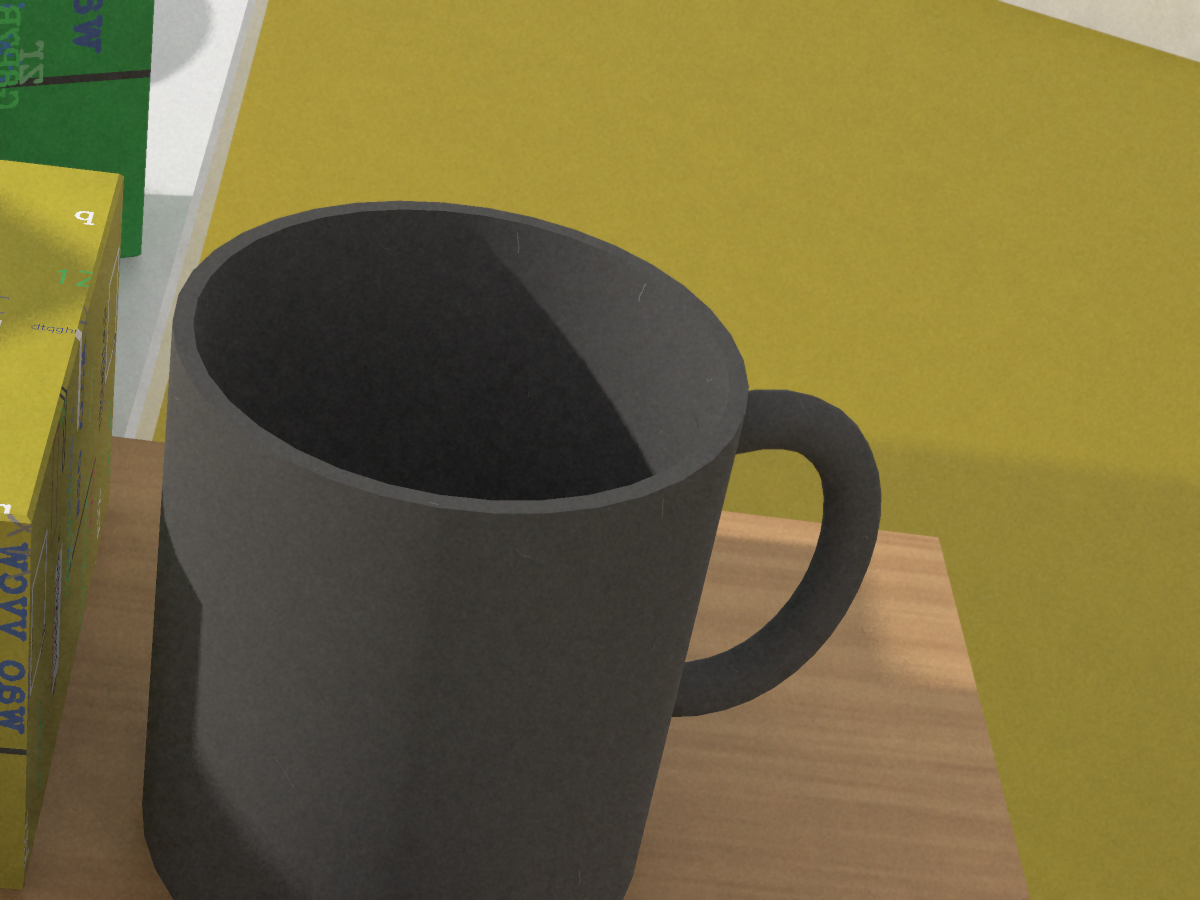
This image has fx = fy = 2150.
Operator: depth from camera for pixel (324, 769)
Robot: 320 mm
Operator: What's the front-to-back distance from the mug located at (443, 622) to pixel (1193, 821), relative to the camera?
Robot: 1337 mm
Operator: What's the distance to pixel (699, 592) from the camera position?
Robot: 339 mm
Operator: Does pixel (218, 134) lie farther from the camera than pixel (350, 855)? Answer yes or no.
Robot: Yes
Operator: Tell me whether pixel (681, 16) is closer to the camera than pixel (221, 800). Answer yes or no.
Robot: No
